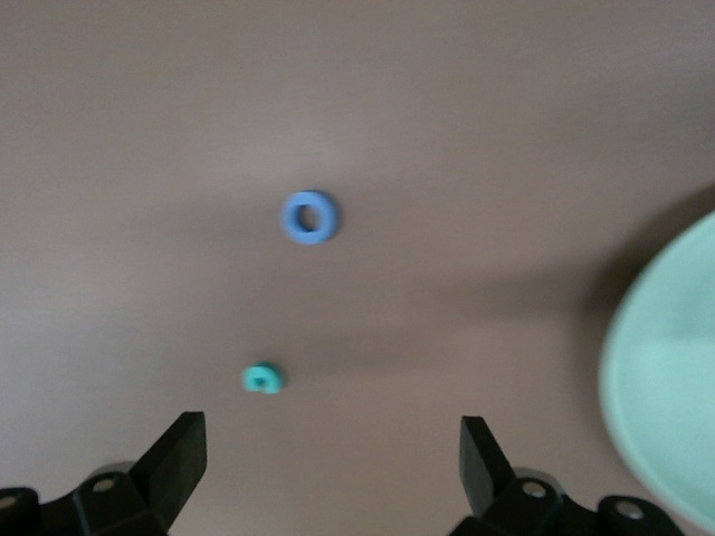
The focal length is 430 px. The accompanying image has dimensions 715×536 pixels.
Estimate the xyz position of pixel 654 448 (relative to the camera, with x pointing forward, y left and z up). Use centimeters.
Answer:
(23.1, -15.8, -9.5)

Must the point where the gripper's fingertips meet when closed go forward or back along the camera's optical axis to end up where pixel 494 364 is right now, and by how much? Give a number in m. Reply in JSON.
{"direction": "forward", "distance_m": 0.092}

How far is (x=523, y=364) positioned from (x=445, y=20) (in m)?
0.190

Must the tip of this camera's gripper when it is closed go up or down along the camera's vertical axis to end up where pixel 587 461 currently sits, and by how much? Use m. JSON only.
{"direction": "down", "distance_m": 0.050}

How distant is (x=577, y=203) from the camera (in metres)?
0.218

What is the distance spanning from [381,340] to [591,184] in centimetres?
14.7

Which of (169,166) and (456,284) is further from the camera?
(169,166)

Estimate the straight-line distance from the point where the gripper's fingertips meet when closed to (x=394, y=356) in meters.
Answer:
0.116

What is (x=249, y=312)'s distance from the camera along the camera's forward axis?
11.89 inches

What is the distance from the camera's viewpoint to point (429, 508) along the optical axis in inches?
11.87

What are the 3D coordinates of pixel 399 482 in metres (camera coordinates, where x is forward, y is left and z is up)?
(0.304, -0.027, -0.148)

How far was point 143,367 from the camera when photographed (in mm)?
352

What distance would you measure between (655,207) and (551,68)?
8.4 cm

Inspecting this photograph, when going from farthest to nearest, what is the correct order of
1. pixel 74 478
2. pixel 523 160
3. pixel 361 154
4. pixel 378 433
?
pixel 74 478 > pixel 378 433 > pixel 361 154 > pixel 523 160

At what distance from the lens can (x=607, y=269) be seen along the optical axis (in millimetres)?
223

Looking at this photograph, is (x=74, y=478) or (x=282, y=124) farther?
(x=74, y=478)

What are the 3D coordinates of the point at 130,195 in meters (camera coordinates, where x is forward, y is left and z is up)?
(0.306, 0.164, 0.055)

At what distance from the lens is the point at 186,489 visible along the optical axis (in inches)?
5.28

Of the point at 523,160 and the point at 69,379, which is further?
the point at 69,379

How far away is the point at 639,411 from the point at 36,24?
0.444 m

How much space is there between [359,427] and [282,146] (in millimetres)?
193

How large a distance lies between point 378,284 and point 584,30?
16.5 cm

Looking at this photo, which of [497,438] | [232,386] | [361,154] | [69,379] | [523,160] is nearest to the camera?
[523,160]

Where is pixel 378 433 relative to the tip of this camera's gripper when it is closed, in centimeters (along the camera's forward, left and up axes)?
(13.3, -2.2, -4.9)

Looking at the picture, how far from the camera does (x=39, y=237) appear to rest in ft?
1.139

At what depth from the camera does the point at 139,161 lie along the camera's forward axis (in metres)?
0.295

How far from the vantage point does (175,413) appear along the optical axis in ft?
1.168
